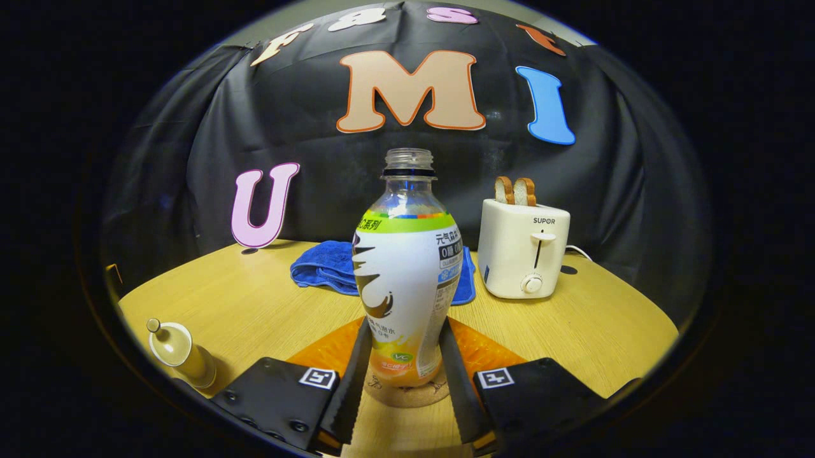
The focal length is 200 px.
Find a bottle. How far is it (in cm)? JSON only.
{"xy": [405, 258], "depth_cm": 9.0}
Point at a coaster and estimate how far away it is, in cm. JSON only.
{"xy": [374, 387], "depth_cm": 14.1}
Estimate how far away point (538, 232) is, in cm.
25.9
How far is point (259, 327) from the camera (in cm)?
20.9
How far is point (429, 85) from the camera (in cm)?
40.5
